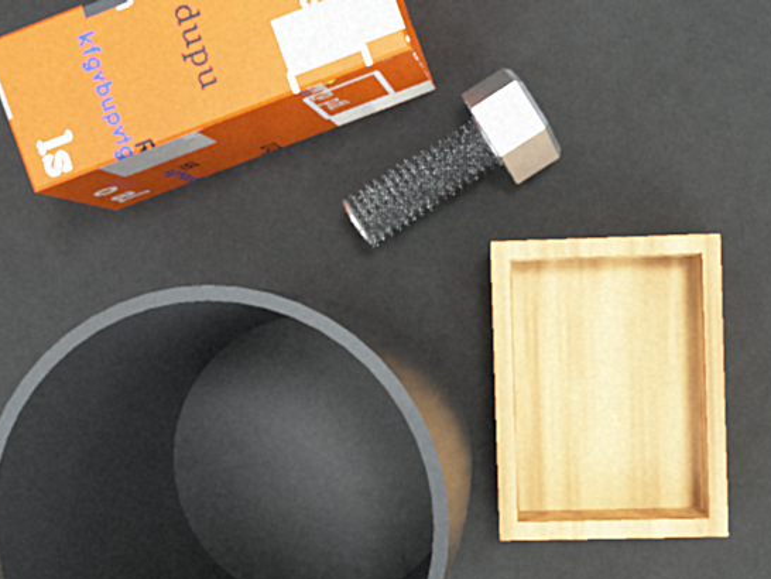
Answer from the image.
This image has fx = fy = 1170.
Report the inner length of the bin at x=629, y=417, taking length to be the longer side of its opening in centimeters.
7
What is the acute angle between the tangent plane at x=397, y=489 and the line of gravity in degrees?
90
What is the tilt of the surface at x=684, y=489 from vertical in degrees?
90
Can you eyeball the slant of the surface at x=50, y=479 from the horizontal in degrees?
90
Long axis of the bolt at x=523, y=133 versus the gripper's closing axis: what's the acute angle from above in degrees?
33
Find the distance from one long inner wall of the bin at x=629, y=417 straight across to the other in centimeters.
5
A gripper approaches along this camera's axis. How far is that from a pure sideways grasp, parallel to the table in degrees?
81
